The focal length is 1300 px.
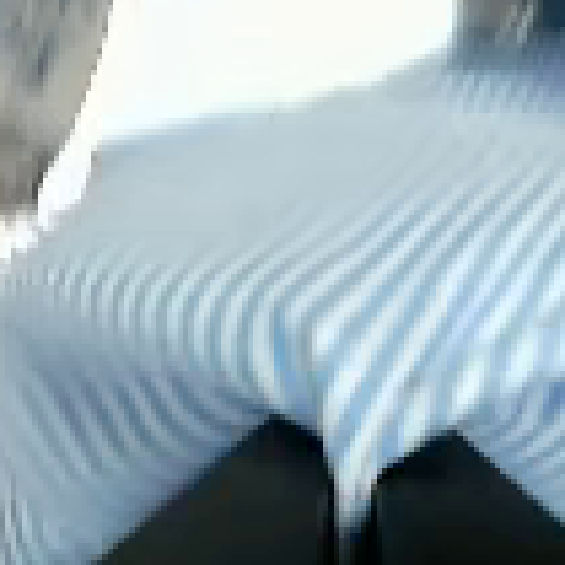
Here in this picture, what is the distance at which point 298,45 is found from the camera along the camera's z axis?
569mm

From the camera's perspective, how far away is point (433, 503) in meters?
0.130

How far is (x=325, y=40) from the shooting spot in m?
0.574

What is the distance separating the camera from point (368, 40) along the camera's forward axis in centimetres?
58.1

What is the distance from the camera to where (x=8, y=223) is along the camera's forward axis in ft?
1.664

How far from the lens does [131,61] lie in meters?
0.539

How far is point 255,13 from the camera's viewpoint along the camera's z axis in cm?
56.5
